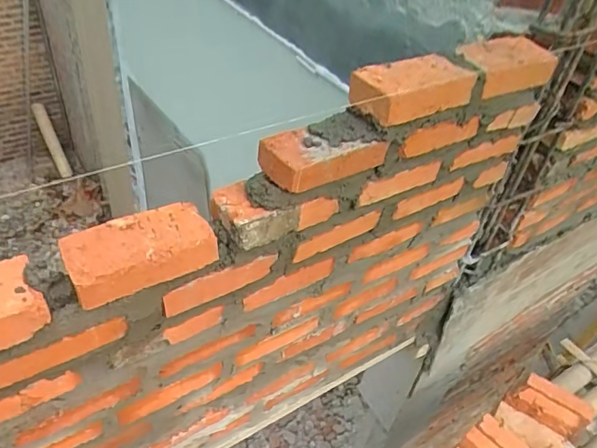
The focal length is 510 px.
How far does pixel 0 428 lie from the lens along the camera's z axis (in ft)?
1.888

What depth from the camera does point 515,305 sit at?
1469mm

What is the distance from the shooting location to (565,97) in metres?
0.886

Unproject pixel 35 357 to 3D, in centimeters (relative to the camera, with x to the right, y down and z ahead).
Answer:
(-27.8, 14.1, 53.7)

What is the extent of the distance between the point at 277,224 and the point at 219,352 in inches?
9.25

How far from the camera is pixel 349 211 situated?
2.283 feet

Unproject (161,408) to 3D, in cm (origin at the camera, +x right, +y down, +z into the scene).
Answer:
(-19.9, 26.6, 73.6)

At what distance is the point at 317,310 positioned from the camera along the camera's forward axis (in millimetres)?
834

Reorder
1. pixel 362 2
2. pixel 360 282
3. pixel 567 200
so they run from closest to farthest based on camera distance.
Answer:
pixel 360 282, pixel 362 2, pixel 567 200

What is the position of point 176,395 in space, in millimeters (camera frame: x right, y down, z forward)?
(-177, 250, 742)

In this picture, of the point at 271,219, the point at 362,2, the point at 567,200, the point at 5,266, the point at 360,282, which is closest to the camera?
the point at 5,266

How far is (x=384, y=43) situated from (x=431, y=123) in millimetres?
406

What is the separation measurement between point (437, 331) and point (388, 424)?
0.526 m

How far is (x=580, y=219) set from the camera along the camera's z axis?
1348 mm

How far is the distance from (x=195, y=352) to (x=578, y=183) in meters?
0.928

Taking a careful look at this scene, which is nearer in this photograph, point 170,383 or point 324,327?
point 170,383

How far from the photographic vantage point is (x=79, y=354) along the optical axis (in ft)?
1.871

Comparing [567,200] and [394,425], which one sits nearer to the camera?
[567,200]

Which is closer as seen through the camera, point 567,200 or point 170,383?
point 170,383

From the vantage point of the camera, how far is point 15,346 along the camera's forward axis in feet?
1.689

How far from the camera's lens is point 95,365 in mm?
602

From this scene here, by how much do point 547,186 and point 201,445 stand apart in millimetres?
843

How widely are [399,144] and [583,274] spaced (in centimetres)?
140.0
